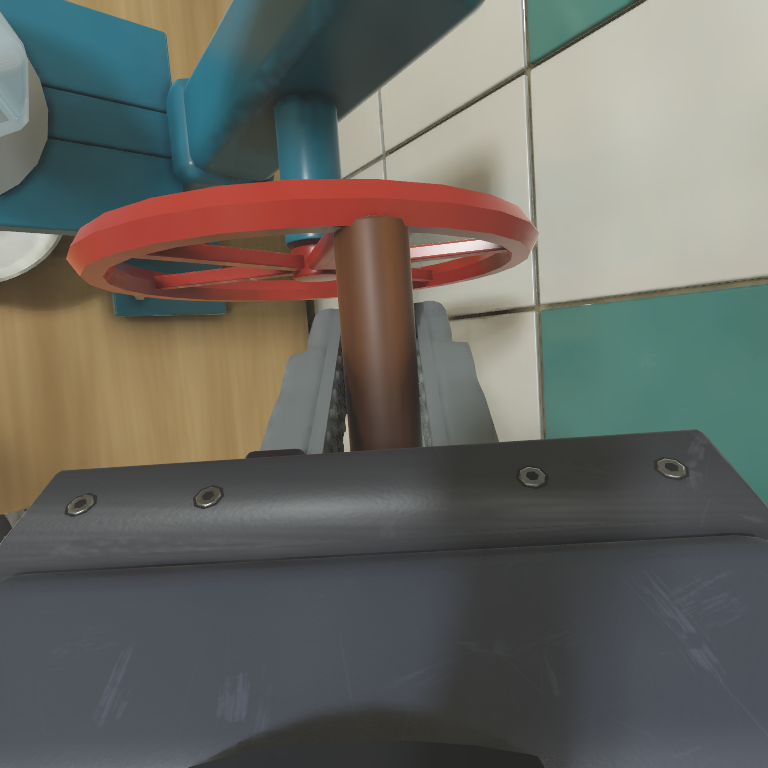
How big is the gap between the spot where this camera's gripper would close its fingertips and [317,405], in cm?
5.8

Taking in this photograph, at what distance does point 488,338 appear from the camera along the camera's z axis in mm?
346

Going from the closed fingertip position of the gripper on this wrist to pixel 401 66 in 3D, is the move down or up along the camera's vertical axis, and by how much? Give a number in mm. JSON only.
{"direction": "up", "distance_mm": 106}

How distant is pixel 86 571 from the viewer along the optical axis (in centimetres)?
6.5

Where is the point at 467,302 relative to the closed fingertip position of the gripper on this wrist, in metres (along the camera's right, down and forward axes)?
(0.065, -0.044, 0.195)

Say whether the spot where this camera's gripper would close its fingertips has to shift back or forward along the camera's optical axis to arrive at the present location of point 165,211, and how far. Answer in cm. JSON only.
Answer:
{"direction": "back", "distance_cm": 4.0}

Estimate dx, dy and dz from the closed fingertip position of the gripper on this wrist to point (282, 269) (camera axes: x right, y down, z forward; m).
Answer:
(-0.043, -0.031, 0.039)

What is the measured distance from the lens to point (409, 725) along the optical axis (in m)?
0.04

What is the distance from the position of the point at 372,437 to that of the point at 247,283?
7.38 inches

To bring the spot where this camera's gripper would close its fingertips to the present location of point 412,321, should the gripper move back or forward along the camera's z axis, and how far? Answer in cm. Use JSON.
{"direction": "back", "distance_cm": 3.1}

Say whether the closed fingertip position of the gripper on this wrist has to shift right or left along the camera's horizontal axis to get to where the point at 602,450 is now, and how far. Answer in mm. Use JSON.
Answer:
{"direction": "right", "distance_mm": 36}

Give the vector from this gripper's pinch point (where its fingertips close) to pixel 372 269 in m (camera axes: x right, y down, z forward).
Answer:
(-0.002, -0.012, -0.038)

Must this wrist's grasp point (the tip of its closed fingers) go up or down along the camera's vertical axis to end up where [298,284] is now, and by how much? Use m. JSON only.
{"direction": "up", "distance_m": 0.045}

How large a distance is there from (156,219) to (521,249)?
0.415 ft

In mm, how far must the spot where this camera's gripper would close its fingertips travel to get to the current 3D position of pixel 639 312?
174

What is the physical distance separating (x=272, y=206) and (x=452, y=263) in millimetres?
160

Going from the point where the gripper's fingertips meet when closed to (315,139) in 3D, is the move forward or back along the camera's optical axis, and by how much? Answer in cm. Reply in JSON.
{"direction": "forward", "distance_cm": 3.4}

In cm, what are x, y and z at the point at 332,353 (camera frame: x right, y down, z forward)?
(-1.5, -0.9, 13.3)

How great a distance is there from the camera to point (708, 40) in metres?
0.22

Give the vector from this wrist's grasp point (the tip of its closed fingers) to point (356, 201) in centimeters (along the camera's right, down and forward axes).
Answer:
(-0.6, -2.9, -4.1)
